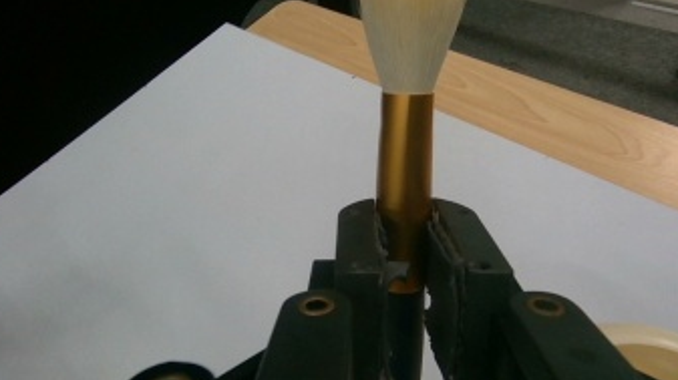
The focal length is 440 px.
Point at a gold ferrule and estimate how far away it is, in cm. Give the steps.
Pixel: (403, 179)
Edge pixels: (402, 292), (406, 95)
Span in the image = sqrt((406 - 402)**2 + (292 - 95)**2) = 197 px
Real span ~ 4.1 cm
Distance from the camera = focal length * real span / span in the image = 440 * 4.1 / 197 = 9.2 cm
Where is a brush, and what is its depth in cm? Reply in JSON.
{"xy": [413, 7], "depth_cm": 8.1}
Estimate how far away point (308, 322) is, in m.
0.067
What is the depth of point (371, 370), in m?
0.077
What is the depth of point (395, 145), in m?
0.089
